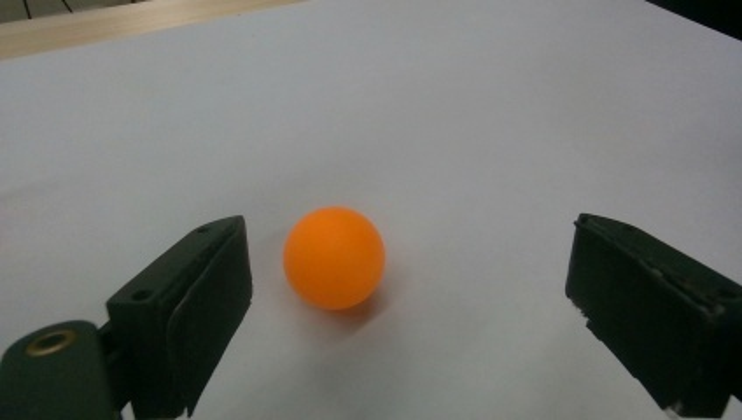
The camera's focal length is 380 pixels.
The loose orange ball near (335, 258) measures 3.8 centimeters across.
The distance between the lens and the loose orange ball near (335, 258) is 13.6 centimeters.
